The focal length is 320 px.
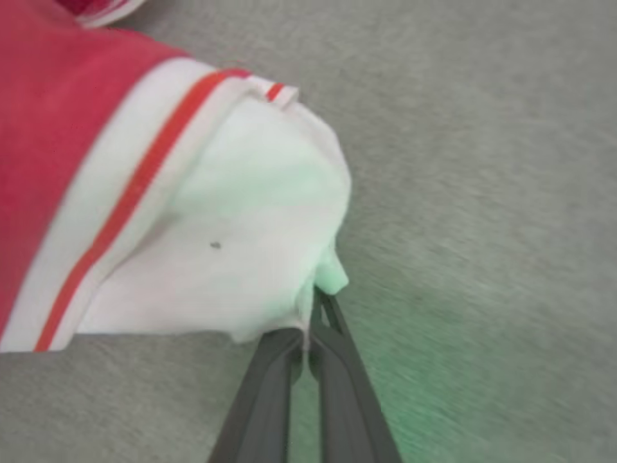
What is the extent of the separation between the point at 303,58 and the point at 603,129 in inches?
4.95

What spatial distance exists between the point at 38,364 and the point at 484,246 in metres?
0.166

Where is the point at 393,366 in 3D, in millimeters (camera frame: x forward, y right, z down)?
(111, 29, 46)

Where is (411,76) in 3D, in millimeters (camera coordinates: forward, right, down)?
(127, 40, -61)

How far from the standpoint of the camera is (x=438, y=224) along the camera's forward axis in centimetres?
11.8

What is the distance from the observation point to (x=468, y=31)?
133 millimetres

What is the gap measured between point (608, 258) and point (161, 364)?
6.64 inches

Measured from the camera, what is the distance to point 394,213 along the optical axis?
4.62 inches

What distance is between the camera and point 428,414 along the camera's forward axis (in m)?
0.110

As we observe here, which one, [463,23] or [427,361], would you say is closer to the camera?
[427,361]

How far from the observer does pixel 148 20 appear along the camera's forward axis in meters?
0.123

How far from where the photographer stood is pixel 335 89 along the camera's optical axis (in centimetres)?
12.3

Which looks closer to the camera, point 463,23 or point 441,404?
point 441,404

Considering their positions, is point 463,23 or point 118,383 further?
point 463,23

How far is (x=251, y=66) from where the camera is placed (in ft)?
0.401

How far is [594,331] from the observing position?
0.382 ft

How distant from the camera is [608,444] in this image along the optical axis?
11.2cm

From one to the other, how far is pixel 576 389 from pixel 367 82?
0.136 metres

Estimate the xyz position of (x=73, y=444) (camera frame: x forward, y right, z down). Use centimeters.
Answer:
(10.6, -8.2, 7.5)

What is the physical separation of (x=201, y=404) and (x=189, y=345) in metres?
0.020

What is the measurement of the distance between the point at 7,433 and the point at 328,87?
174 millimetres
